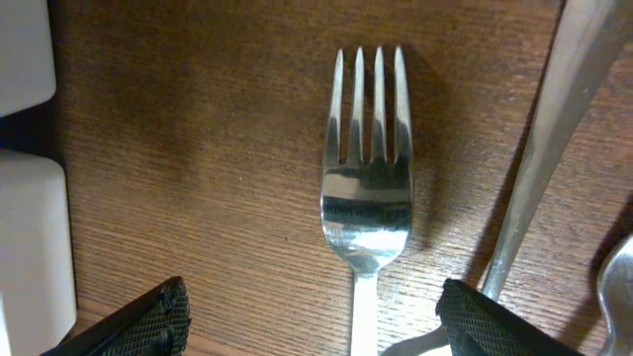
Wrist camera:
[INFO] the metal fork seen at 368,214 vs the long metal handle seen at 539,157 nearest fingers: the metal fork
